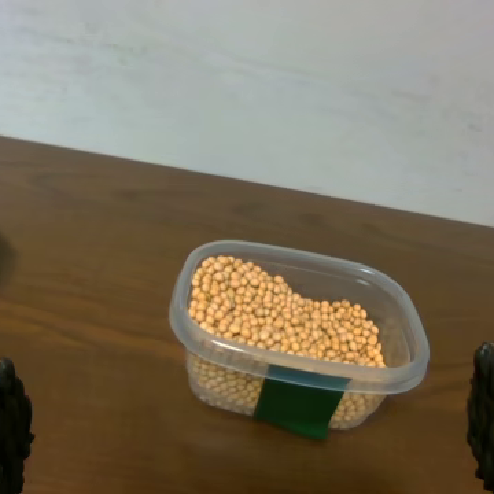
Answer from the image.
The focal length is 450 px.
Camera view: the green tape strip left or right of the gripper?
Right
